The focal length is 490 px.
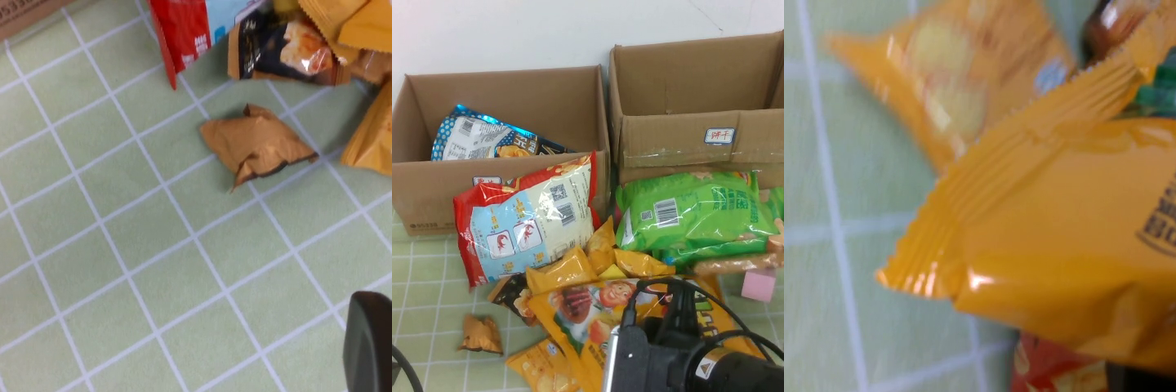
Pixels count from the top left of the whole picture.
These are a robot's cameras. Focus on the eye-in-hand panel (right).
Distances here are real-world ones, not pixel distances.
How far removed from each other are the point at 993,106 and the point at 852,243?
6.0cm

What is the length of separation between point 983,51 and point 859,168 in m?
0.05

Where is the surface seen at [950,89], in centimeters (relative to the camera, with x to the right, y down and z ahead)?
(-0.9, -3.1, 14.7)

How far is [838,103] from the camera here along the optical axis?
15.6 cm

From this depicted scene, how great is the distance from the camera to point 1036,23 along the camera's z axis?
0.553ft

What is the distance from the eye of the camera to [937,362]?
0.521 ft

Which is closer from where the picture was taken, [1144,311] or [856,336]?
[1144,311]

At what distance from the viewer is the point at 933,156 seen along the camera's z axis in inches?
5.89

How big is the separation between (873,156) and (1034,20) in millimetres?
70

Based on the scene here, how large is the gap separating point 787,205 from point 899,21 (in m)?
0.07

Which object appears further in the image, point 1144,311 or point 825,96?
point 825,96

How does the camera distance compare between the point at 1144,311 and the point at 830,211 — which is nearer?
the point at 1144,311

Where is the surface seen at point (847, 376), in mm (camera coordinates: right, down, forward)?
(-38, 52, 144)

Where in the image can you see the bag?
(1090, 246)

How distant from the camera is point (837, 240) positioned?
0.489 feet

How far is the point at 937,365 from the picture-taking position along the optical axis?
6.24 inches

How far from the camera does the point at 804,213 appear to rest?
146mm

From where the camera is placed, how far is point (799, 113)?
0.15m
